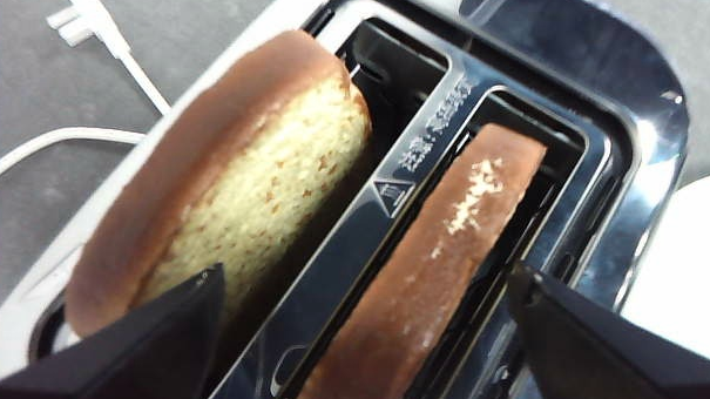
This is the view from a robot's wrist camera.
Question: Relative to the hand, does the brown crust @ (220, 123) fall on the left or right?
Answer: left

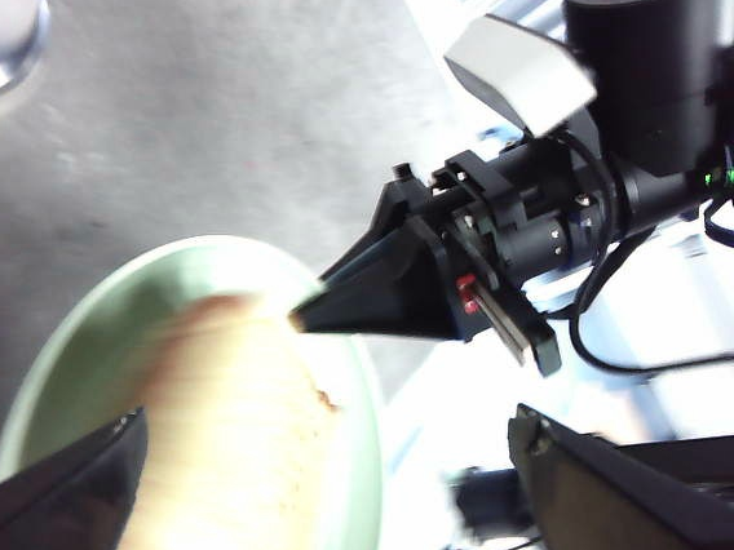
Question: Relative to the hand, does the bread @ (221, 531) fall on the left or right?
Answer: left

